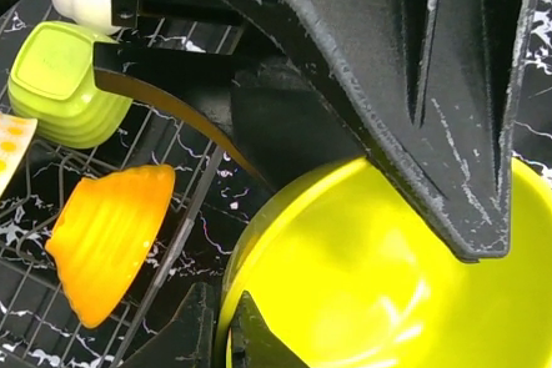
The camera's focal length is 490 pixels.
Operator: Seen in the photo, is the yellow bowl at [400, 306] positioned left or right of the orange bowl at [109, 243]?
Robot: Right
Operator: Measured against the yellow bowl at [400, 306], does the lime green bowl at [70, 82] sit left or right in the frame?
Robot: Left
Operator: Judging by the image, which way, down or up, should the orange bowl at [109, 243] go to reach the yellow bowl at [400, 306]?
Robot: Down
Operator: Up or down in the image: which way must the lime green bowl at [70, 82] move to reach the orange bowl at [109, 243]?
Robot: Down
